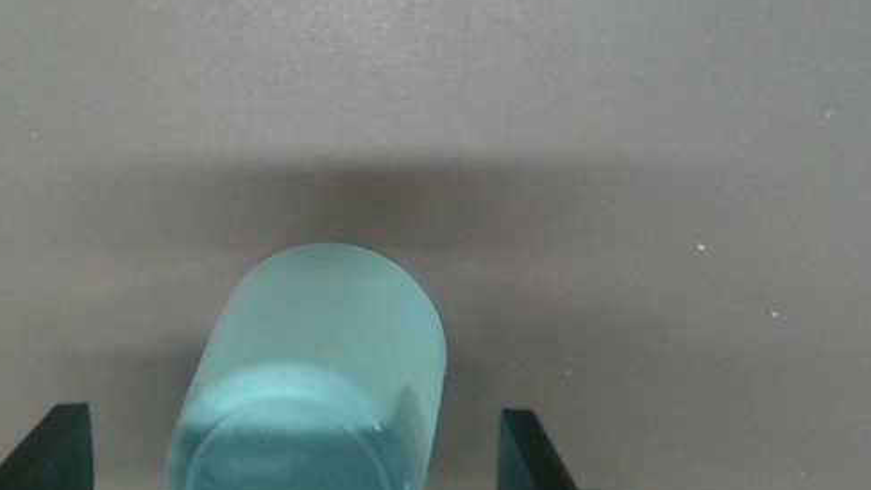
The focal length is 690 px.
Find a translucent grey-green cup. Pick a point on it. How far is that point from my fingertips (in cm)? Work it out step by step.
Where the fingertips would meet: pixel (302, 426), depth ≈ 16.4 cm
Translucent grey-green cup: pixel (308, 435), depth ≈ 14.2 cm
Ahead = object depth - fingertip depth = 14.2 - 16.4 = -2.2 cm
Right of the fingertips ≈ 0.3 cm
Down from the fingertips ≈ -0.6 cm
Straight-line distance = sqrt(ahead^2 + right^2 + down^2) = sqrt((-2.2)^2 + 0.3^2 + (-0.6)^2) = 2.3 cm
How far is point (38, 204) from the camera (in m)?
0.231
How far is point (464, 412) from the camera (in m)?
0.229
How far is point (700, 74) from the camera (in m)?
0.211
